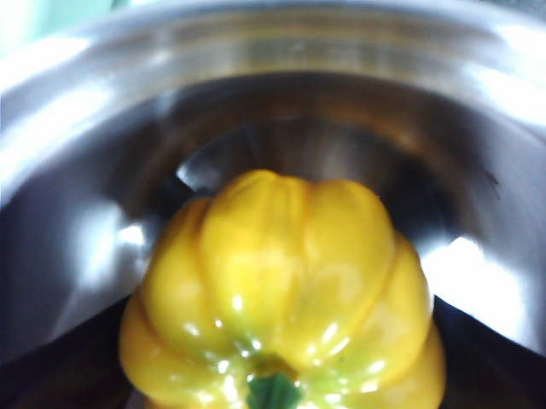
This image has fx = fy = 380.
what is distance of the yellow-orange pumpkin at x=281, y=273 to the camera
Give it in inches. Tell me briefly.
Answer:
That's 2.6 inches.
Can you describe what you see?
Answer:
I see a shiny yellow, ribbed object like a pumpkin or pepper with a green stem, in or over a shiny metal bowl or pot.
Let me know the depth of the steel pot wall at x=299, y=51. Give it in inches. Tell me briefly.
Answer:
Maybe 3.5 inches.
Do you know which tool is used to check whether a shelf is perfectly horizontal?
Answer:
A spirit level.
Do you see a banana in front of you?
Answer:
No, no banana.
